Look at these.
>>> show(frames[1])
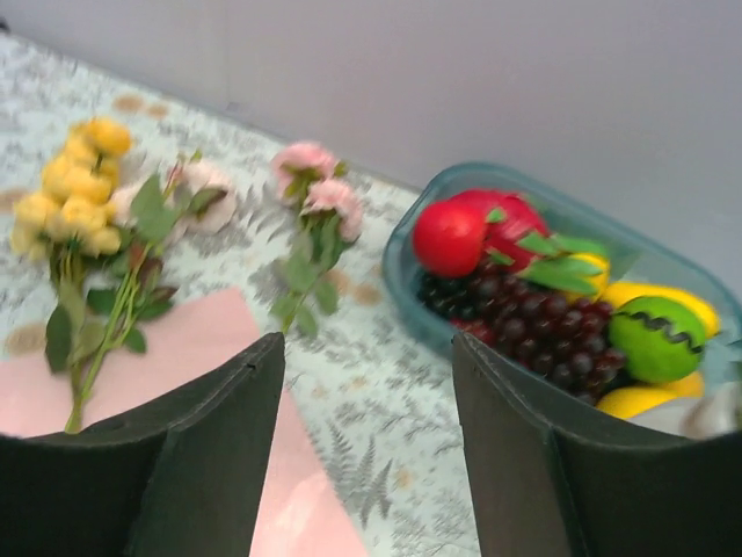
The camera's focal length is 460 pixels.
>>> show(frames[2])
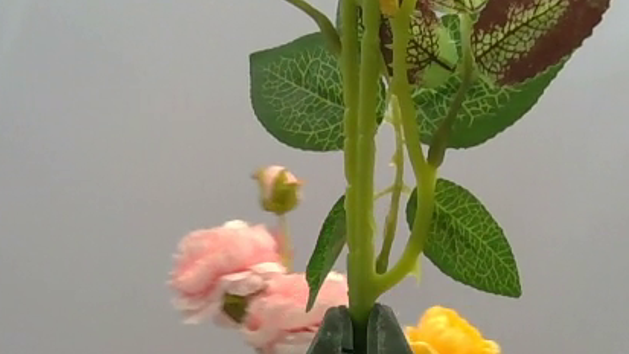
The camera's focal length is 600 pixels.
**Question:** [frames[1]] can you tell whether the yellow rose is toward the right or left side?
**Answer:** Left

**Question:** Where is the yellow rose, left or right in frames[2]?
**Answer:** Right

